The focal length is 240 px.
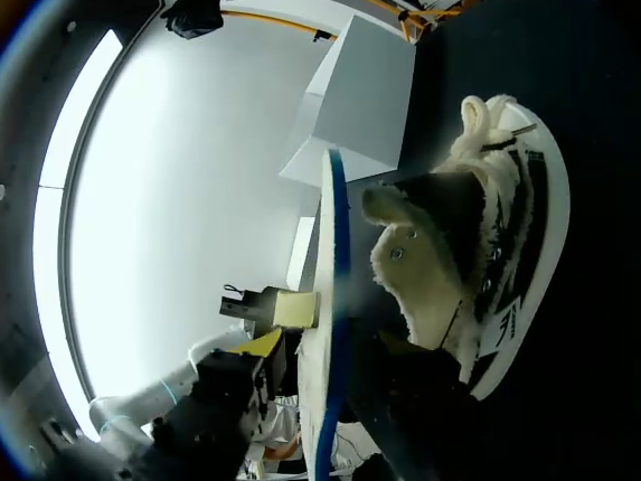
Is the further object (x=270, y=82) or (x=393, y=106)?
(x=270, y=82)

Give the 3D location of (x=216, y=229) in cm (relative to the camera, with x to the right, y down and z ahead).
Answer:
(-61.4, -6.7, 129.3)

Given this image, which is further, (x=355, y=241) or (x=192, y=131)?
(x=192, y=131)

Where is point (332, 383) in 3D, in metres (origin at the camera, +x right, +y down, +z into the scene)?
(0.004, 0.046, 0.067)

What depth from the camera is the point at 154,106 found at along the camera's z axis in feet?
3.60

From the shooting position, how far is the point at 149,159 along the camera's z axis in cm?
112.7

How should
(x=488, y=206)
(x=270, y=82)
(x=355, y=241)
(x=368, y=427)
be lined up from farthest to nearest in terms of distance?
1. (x=270, y=82)
2. (x=355, y=241)
3. (x=368, y=427)
4. (x=488, y=206)

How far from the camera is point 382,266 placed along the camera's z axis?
6.36 inches

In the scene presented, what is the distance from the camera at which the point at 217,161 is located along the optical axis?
127.0cm

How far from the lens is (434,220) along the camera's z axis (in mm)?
87

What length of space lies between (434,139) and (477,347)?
0.26 meters

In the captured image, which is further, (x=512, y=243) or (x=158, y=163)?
(x=158, y=163)

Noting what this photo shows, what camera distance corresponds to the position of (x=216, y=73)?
1199 millimetres

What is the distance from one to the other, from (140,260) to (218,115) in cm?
102.2

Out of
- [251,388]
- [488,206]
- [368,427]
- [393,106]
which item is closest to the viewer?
[251,388]

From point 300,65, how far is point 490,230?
71.39 inches

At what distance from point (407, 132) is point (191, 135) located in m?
1.38

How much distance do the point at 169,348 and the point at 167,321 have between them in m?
0.20

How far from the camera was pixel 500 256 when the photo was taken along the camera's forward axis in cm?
9.2

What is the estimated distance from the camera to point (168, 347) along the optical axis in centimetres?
120.4

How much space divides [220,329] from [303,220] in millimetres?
861

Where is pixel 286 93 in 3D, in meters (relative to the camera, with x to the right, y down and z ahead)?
(-0.236, -0.996, 1.357)

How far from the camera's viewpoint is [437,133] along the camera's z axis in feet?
0.84
